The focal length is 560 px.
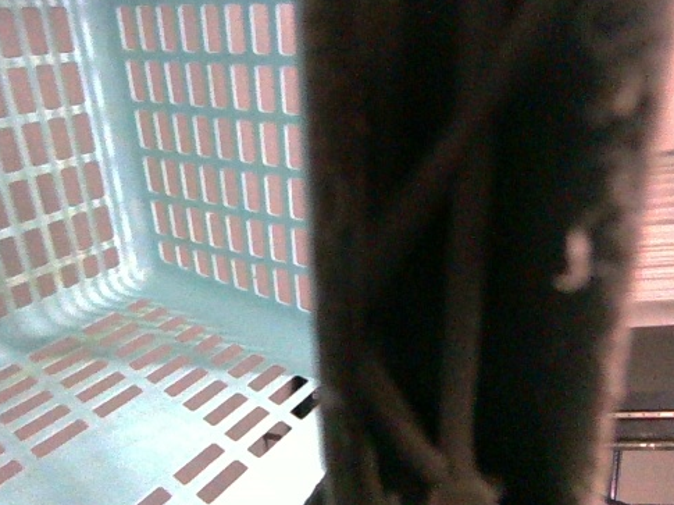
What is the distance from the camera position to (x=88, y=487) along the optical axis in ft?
0.75

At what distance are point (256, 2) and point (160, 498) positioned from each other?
21.6 cm

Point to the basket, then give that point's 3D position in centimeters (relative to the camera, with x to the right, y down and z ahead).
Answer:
[97,110], at (-13.2, -7.8, 31.0)

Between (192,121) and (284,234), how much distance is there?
77 millimetres

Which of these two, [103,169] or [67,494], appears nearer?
[67,494]

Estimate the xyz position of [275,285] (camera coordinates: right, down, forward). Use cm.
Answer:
(-3.3, 1.8, 31.0)

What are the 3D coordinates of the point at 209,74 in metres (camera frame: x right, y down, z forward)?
(-0.064, -0.089, 0.279)

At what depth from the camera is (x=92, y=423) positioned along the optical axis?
258 mm

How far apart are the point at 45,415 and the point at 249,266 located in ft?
0.40

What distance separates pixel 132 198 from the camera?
0.33m

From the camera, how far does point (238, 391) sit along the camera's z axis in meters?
0.27

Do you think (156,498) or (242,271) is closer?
(156,498)

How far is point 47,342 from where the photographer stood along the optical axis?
30.2cm

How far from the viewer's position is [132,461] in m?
0.24

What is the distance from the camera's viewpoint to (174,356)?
0.966ft

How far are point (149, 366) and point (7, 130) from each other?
0.14m

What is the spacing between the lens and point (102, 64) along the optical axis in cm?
30.1
